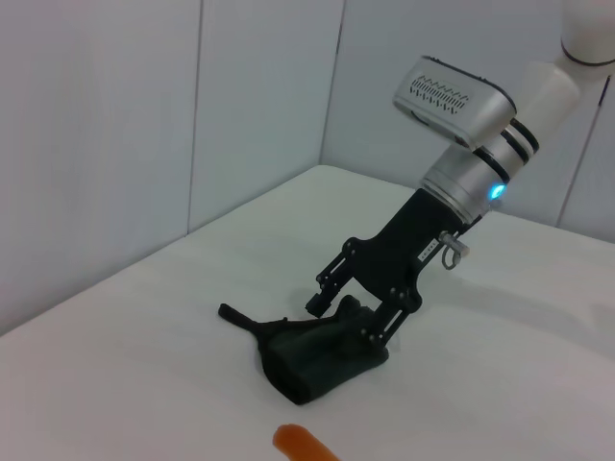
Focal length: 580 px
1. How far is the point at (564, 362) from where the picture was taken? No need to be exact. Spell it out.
fifty-seven centimetres
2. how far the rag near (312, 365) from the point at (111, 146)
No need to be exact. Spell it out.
twenty-seven centimetres
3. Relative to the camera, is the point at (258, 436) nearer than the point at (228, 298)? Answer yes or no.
yes
